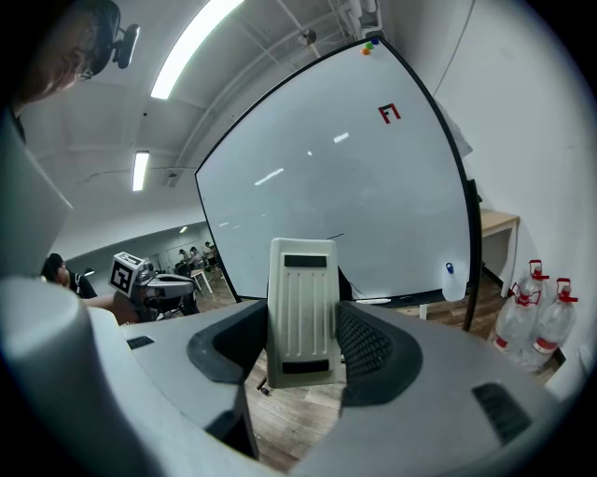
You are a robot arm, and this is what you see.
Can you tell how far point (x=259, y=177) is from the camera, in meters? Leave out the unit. 0.548
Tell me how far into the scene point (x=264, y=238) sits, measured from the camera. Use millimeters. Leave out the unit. 616
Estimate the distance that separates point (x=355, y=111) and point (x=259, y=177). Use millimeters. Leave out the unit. 425
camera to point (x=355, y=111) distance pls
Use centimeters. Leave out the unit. 32.7
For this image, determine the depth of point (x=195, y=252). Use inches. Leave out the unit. 154.9
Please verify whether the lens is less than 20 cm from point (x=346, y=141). No.
